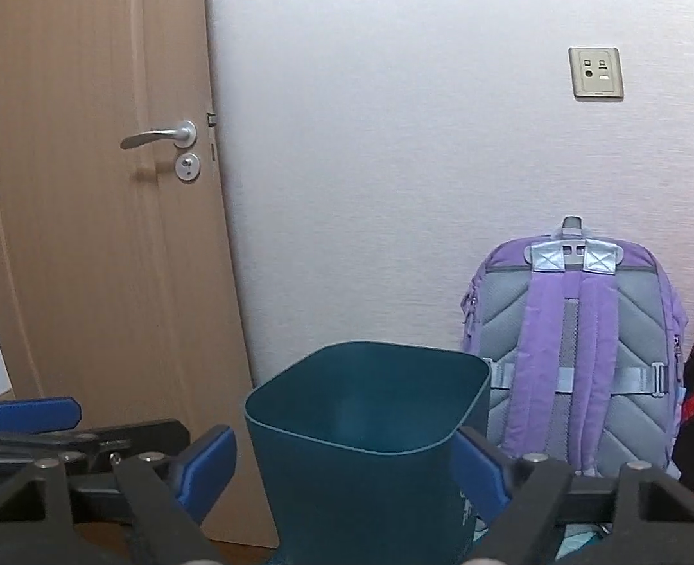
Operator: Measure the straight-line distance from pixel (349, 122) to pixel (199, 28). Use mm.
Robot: Estimated: 348 millimeters.
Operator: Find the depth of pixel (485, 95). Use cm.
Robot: Somewhere near 71.0 centimeters.
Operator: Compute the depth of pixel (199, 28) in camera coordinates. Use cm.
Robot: The camera is 78.9 centimeters from pixel (199, 28).
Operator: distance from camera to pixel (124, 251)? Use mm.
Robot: I'd say 914 millimeters.
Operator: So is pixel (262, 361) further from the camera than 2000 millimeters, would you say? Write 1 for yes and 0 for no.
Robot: 0
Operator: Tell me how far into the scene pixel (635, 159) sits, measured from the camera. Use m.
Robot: Estimated at 0.632 meters.
